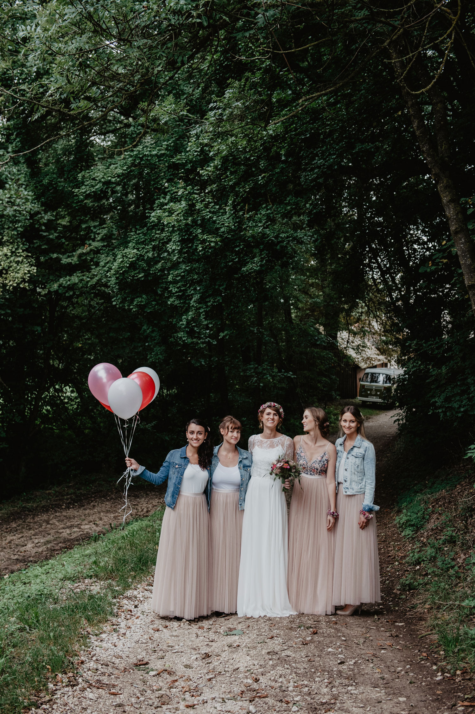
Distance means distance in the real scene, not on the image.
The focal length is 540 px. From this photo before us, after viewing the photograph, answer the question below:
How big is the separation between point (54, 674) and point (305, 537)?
2535 millimetres

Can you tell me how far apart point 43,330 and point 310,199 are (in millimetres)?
9496

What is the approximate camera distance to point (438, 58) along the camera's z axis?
794 cm

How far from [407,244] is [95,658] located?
9.04 m

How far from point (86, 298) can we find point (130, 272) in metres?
3.11

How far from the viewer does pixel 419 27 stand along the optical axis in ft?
21.3

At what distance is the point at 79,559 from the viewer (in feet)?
27.5

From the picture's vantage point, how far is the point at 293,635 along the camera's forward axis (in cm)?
468

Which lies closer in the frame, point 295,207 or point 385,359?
point 295,207

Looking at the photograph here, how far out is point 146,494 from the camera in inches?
579

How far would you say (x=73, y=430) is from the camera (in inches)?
699

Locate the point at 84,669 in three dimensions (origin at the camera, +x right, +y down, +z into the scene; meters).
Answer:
(-1.22, 2.50, 4.29)

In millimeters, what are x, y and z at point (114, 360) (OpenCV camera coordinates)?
(-3512, 86, 15289)

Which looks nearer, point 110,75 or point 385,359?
point 110,75

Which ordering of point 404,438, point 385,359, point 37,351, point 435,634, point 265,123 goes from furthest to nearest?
point 385,359 → point 37,351 → point 404,438 → point 265,123 → point 435,634

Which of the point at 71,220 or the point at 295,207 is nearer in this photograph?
the point at 295,207

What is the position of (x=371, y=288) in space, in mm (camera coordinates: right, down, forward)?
(3457, -1763, 13875)

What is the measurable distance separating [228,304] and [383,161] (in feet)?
14.8

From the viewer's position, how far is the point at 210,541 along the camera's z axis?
5.62 m

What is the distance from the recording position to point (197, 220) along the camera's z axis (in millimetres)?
11305

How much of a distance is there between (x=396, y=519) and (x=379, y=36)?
6.95 m

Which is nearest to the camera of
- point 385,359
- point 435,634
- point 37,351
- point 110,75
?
point 435,634

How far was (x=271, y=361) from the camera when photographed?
20266 millimetres
